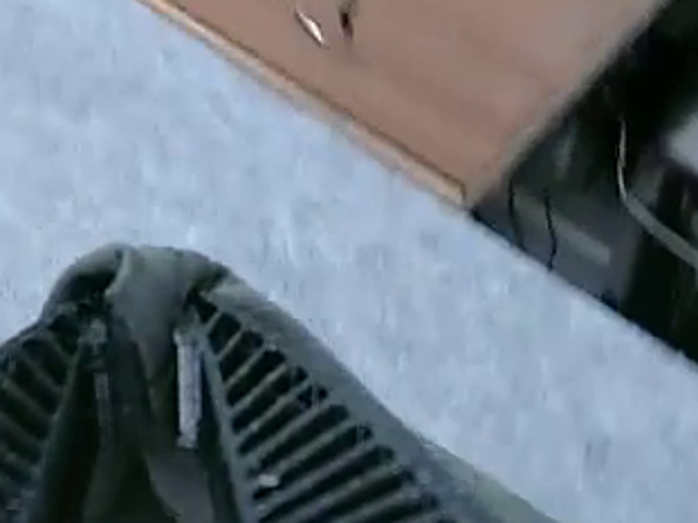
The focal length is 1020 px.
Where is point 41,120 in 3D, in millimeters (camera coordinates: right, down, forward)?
(-124, -56, 398)

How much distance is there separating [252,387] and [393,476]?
20 mm

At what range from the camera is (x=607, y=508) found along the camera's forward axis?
40.4 centimetres

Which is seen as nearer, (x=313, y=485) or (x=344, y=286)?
(x=313, y=485)

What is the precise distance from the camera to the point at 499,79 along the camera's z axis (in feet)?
4.150

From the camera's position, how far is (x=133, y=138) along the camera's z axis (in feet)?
1.353

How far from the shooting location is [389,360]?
0.401m

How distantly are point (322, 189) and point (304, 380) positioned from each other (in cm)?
33.2

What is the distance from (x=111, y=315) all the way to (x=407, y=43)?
3.894 ft

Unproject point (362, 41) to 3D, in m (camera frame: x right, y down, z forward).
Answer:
(0.019, -0.277, 1.286)

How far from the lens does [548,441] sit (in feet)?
1.347

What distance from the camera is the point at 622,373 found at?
0.444 m

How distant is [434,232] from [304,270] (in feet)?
0.226

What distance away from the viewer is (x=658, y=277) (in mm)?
1472

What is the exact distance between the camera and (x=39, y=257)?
0.362 meters

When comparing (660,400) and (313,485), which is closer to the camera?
(313,485)

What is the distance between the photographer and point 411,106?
4.386 ft

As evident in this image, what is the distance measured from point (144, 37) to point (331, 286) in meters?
0.147

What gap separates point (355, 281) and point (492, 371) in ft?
0.204

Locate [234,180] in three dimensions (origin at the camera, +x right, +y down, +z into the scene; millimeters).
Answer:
(-47, -33, 422)
